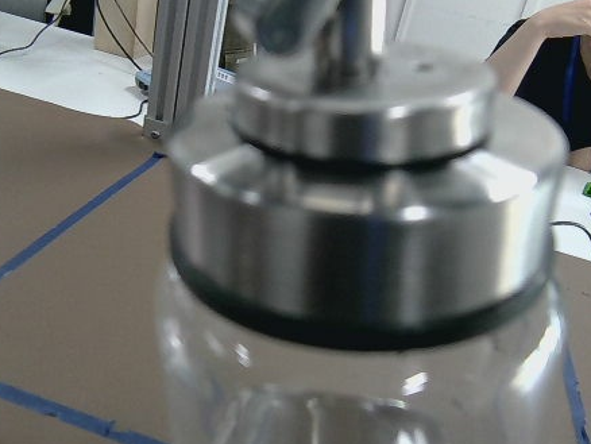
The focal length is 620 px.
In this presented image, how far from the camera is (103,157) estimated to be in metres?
0.615

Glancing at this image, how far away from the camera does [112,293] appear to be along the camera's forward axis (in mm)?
429

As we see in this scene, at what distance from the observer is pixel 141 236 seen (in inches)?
19.77

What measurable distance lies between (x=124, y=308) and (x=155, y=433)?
11.0 centimetres

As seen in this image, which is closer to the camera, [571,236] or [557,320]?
[557,320]

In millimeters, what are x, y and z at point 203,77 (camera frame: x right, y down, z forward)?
(-94, -147, 632)

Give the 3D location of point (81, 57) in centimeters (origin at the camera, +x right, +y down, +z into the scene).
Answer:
(-43.7, -33.6, 126.1)

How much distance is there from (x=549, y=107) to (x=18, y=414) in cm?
125.5

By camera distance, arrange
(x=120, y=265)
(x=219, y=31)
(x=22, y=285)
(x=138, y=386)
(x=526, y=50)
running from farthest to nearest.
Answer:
(x=526, y=50) → (x=219, y=31) → (x=120, y=265) → (x=22, y=285) → (x=138, y=386)

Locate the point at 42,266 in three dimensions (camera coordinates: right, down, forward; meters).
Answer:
(-0.179, 0.032, 0.439)

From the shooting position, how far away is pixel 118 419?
0.335 metres

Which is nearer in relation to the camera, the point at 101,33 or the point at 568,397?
the point at 568,397

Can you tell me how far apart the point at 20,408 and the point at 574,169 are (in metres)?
1.200

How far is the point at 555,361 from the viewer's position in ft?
1.501

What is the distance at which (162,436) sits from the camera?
0.332 metres

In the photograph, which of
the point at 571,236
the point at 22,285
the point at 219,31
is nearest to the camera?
the point at 22,285

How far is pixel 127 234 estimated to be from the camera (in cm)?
50.2

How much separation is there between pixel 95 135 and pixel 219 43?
164 millimetres

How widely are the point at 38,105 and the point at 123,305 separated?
1.243 ft

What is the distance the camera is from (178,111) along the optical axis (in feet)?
2.136

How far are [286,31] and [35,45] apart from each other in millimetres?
1146

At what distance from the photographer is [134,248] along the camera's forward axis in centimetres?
48.4

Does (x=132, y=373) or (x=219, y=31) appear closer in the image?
(x=132, y=373)
